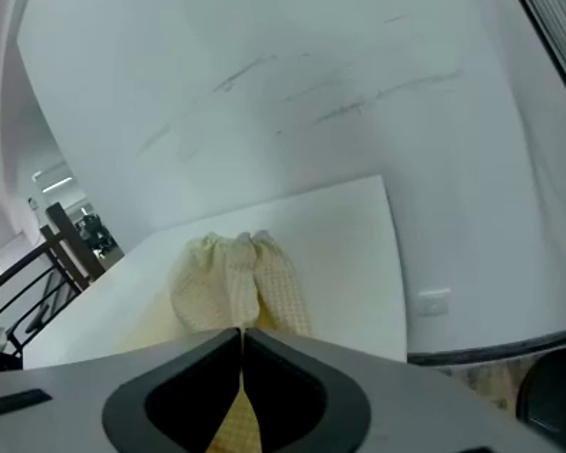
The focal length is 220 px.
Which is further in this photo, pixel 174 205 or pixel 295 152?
pixel 174 205

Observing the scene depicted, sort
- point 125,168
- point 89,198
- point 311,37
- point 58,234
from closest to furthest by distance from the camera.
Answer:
point 311,37 < point 125,168 < point 89,198 < point 58,234

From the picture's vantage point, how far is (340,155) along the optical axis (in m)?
0.422

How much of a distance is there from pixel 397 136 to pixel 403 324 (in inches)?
13.41

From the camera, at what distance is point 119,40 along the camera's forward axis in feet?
1.233

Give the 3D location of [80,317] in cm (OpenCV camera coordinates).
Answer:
(-45.7, 21.6, 34.5)

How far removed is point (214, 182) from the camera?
54.5 cm

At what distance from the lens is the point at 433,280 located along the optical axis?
0.496 meters

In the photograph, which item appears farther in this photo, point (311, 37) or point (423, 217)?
point (423, 217)

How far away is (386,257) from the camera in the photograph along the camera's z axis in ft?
0.765

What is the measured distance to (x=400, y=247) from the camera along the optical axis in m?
0.480

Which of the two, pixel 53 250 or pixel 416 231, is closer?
pixel 416 231

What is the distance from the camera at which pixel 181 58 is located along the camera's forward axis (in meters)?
0.384

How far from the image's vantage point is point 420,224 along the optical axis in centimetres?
44.1

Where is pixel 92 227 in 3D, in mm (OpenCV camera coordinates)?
(-3878, 17, 3401)

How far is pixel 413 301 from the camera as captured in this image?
54.4cm

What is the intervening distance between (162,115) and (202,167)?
0.181 metres

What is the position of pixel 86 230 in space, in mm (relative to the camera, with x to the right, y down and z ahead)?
(-3948, 77, 3303)

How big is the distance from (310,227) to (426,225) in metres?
0.282

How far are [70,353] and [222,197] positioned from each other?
49.3 centimetres

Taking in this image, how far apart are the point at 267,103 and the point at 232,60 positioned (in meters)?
0.118

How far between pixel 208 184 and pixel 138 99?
1.060 feet

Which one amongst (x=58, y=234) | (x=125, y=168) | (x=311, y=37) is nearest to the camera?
(x=311, y=37)
